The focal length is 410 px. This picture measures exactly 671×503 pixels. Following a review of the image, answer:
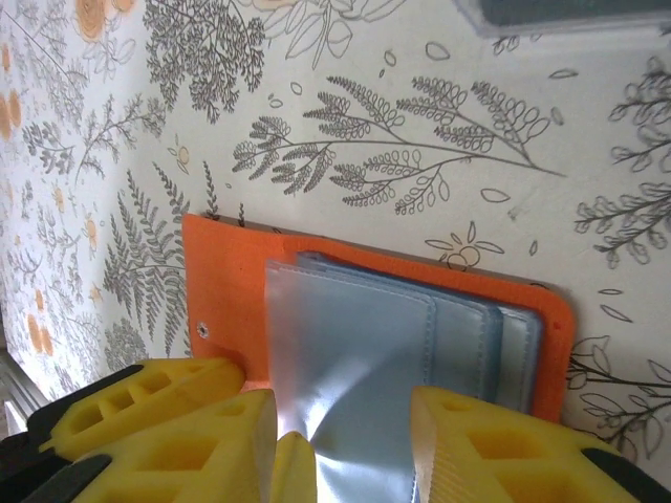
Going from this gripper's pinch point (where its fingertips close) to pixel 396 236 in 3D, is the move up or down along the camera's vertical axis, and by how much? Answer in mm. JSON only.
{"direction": "up", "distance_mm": 40}

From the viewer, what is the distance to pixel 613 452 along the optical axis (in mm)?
63

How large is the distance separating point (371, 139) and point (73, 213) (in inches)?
9.80

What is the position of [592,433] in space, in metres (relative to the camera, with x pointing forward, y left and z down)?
(0.087, -0.055, 0.039)

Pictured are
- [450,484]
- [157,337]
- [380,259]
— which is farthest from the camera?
[157,337]

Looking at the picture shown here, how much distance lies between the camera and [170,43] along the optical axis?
0.169 metres

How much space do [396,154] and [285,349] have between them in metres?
0.070

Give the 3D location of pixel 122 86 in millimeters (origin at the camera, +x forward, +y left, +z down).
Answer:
(202, 108, -82)

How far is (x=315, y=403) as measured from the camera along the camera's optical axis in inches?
5.09

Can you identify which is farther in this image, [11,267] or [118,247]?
[11,267]

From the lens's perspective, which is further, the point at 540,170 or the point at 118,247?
the point at 118,247

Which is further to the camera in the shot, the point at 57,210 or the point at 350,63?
the point at 57,210

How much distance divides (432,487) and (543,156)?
7.0 centimetres

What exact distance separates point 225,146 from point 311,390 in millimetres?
94

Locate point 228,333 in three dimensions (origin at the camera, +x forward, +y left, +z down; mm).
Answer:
(165, 45, 33)

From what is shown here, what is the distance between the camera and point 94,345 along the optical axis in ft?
0.948

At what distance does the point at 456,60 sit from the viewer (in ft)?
0.309

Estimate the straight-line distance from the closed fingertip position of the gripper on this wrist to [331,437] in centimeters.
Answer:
4.1

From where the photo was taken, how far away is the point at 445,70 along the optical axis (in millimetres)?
96

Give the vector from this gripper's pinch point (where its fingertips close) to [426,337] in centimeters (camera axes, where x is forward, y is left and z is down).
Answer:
(0.7, -2.0, -1.4)

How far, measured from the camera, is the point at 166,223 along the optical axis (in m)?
0.194

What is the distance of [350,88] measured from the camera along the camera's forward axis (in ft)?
0.376

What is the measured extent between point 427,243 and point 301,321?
45 mm

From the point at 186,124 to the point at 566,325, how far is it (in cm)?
15.7

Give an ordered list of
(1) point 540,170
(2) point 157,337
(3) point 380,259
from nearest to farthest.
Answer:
(1) point 540,170
(3) point 380,259
(2) point 157,337

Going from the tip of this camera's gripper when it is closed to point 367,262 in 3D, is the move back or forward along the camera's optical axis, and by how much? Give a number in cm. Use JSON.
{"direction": "forward", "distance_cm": 2.2}

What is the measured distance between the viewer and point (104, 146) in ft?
0.745
